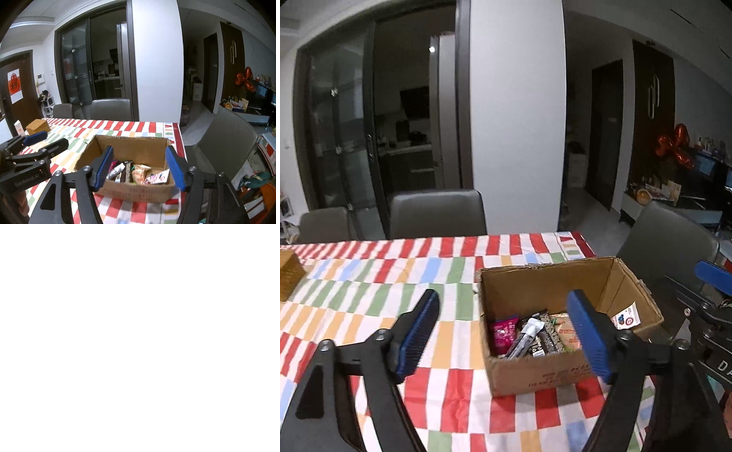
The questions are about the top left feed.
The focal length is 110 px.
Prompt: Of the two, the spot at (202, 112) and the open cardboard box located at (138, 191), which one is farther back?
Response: That would be the spot at (202, 112).

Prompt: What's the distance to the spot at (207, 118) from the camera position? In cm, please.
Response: Roughly 210.8cm from the viewpoint.

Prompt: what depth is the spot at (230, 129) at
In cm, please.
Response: Close to 44.4cm.

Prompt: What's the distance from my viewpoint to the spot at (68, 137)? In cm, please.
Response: I'd say 55.9cm.

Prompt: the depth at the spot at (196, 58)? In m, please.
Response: Depth: 2.924m.

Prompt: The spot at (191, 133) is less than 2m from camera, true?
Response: Yes.

